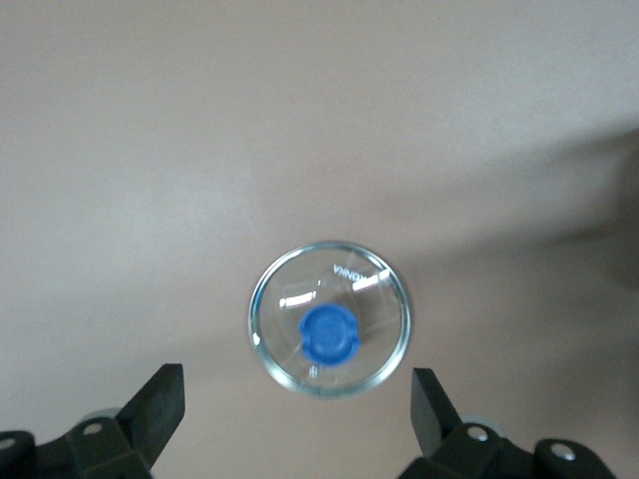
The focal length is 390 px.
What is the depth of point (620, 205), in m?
0.394
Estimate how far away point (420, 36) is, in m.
0.385
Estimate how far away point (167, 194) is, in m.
0.414
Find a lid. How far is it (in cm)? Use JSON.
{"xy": [329, 319], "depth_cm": 37.3}
